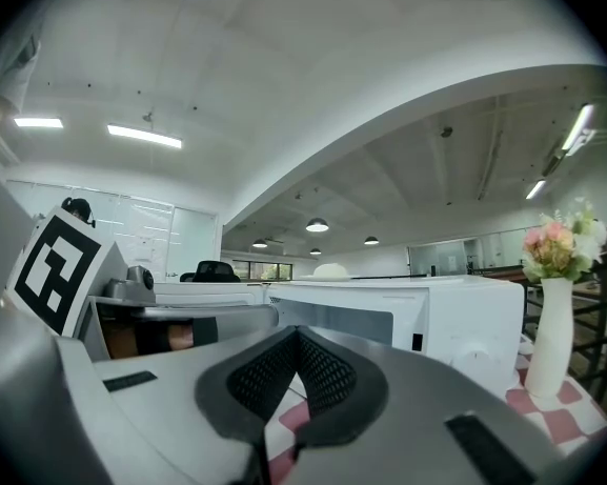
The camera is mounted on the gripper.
Q: Find the distance between the spot at column 318, row 168 and the camera. Answer in cm.
A: ~158 cm
Q: Work out how far the microwave at column 424, row 316 is from the spot at column 401, row 143. Answer in cm.
A: ~326 cm
Q: Could you check which is nearer to the camera, the microwave at column 424, row 316 or the spot at column 401, row 143?
A: the microwave at column 424, row 316
Q: Give me the depth of the spot at column 242, row 196. Answer in cm.
A: ~270 cm
Q: Estimate depth: the spot at column 239, row 259. Answer in cm.
A: ~508 cm
Q: the depth at the spot at column 334, row 243 in cm?
A: ~606 cm
